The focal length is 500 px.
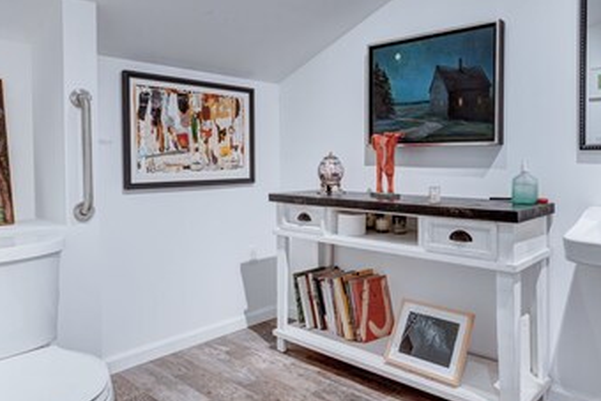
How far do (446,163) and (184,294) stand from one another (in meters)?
1.61

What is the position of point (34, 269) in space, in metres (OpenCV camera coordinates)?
(-0.91, 0.23, 1.90)

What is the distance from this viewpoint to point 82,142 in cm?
218

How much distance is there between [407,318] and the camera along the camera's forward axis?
2.42 metres

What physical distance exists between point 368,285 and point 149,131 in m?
1.39

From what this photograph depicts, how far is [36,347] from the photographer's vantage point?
192cm

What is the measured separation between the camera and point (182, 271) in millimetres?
2902

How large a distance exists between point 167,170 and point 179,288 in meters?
0.66

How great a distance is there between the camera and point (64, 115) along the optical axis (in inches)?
84.3

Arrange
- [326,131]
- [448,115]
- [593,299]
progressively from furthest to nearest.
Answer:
[326,131] > [448,115] > [593,299]

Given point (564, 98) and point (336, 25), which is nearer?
point (564, 98)

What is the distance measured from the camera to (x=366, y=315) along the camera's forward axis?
258cm

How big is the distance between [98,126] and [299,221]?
1.07 metres

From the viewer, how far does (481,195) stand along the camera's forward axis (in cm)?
231

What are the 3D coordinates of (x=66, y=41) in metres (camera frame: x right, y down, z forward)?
(-0.91, -0.64, 2.08)

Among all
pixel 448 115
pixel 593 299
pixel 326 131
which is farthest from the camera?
pixel 326 131

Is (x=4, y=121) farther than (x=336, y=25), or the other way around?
(x=336, y=25)

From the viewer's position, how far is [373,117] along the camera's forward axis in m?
2.67

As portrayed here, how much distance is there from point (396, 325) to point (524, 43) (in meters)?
1.45

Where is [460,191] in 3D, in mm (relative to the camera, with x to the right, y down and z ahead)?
(798, -46, 2387)

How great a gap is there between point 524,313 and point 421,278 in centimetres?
58

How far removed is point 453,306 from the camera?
8.03 ft

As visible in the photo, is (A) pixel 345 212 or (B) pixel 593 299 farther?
(A) pixel 345 212
